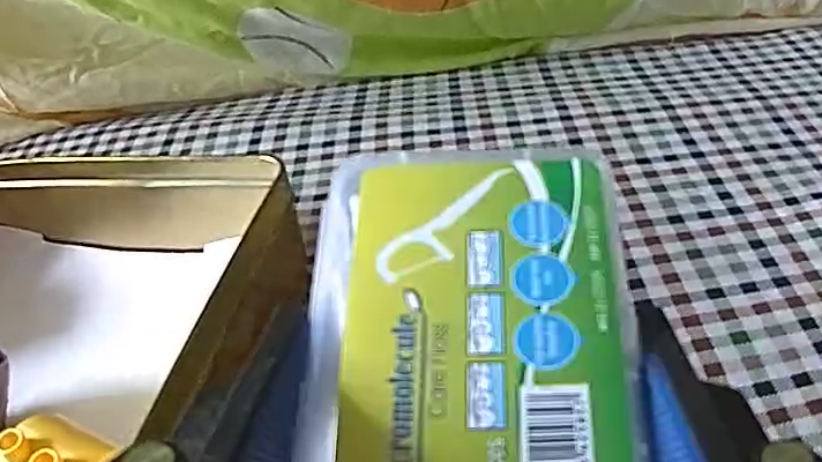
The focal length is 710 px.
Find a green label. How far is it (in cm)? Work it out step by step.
Location: (484, 364)
Endpoints: (341, 364), (626, 355)
Size in pixels = sqrt((626 - 341)**2 + (364 - 355)**2) = 285 px
Physical size ~ 4.3 cm
Distance from the camera = focal length * physical size / size in pixels = 710 * 4.3 / 285 = 10.7 cm
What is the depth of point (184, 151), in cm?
37.5
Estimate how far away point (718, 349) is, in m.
0.22
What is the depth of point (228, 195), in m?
0.25
